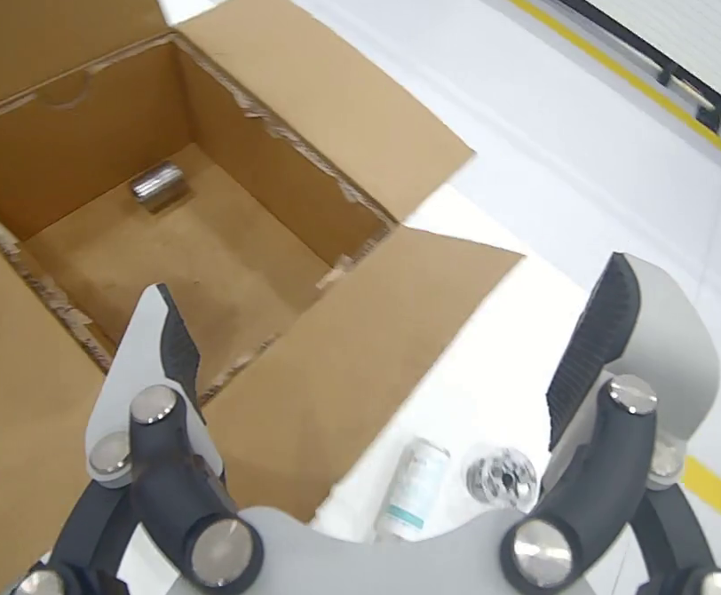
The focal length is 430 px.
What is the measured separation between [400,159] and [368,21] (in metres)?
1.559

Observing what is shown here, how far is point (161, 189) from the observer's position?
48.0cm

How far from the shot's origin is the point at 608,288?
0.090 m

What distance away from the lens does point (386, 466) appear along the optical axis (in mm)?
445

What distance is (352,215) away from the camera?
39.8 cm

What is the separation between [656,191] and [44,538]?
6.468 ft

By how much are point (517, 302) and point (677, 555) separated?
0.481m

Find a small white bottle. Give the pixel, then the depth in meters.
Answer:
(415,487), 0.418 meters

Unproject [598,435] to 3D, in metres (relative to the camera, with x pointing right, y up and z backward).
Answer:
(0.038, -0.023, -0.069)

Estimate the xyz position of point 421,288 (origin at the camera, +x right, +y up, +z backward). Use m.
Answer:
(0.040, 0.002, -0.300)

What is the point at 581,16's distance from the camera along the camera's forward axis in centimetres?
194.2

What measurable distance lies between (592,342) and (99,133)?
19.71 inches

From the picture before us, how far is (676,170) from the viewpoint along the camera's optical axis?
165.5 centimetres

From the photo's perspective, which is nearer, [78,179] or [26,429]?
[26,429]

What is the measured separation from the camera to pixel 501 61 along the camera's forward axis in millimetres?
1687

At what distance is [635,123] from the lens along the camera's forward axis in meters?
1.720

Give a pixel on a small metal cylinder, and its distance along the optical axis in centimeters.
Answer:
[157, 186], 47.8 centimeters

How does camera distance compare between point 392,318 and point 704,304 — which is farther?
point 704,304

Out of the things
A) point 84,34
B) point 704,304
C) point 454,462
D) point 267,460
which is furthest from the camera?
point 704,304
